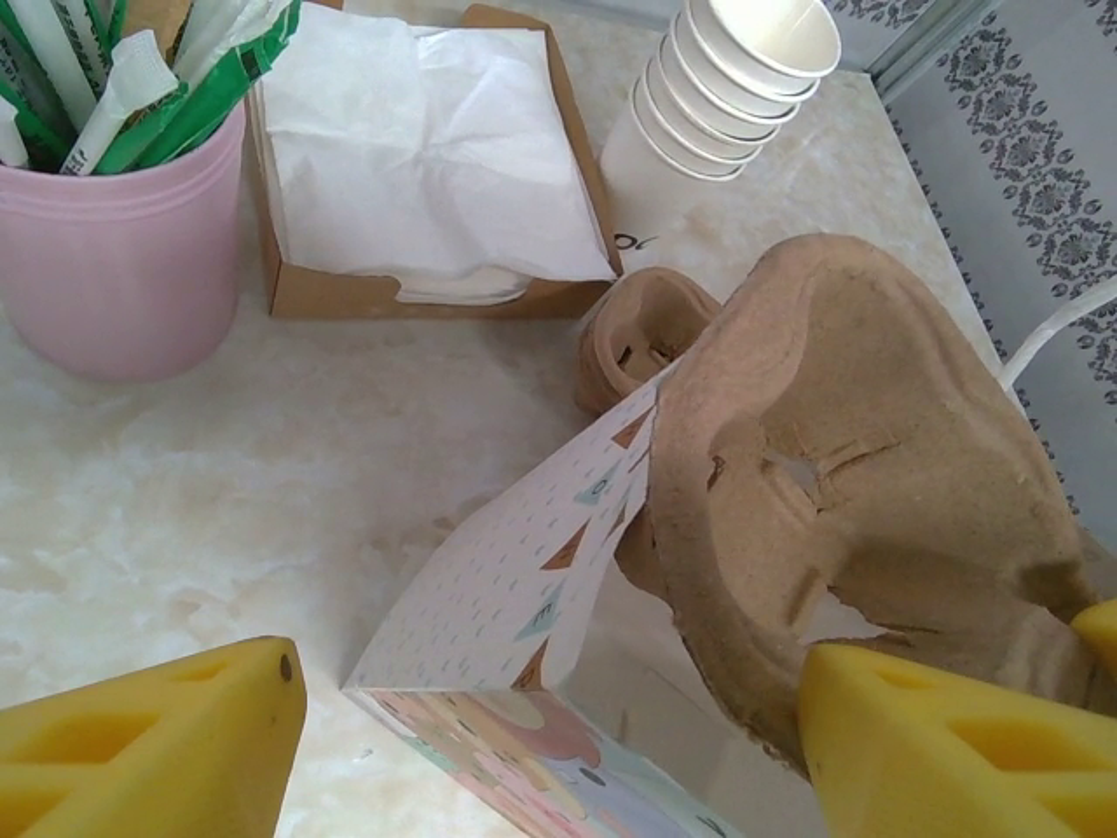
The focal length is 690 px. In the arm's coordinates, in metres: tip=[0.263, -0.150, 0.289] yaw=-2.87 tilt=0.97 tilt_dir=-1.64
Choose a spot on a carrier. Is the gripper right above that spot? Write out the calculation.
Carrier: at (873, 472)
Going straight down, the gripper lands at: (294, 718)
Error right in the picture ≈ 0.090 m
Error up in the picture ≈ 0.050 m
Picture right, in the arm's axes = (cos(yaw), sin(yaw)) = (cos(-2.87), sin(-2.87)) = (-0.963, -0.268)
Picture up, in the arm's axes = (-sin(yaw), cos(yaw)) = (0.268, -0.963)
Move = error right · picture right + error up · picture up = 0.090 · (-0.963, -0.268) + 0.050 · (0.268, -0.963) = (-0.073, -0.072) m
Target = tip + move = (0.263, -0.150) + (-0.073, -0.072) = (0.190, -0.222) m
Distance to move = √((-0.073)² + (-0.072)²) = 0.103 m
Lined up (within 0.02 m)? 0.103 ≥ 0.02, so no
